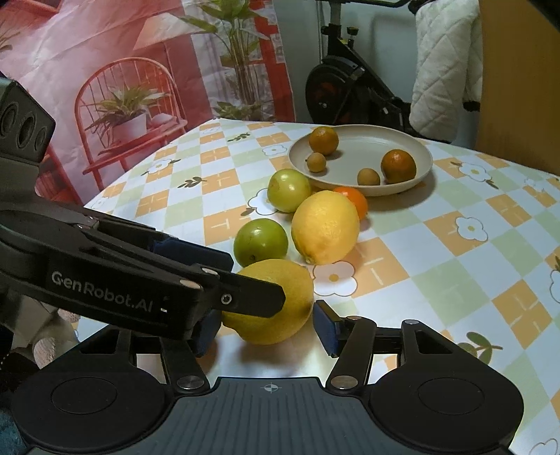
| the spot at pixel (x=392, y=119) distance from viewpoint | 0.915 m. |
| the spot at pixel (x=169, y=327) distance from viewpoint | 0.079 m. |
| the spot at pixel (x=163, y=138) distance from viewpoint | 0.926 m. |
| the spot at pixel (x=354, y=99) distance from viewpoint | 1.052 m. |
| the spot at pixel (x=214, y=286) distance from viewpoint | 0.106 m. |
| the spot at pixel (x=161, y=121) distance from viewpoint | 0.883 m. |
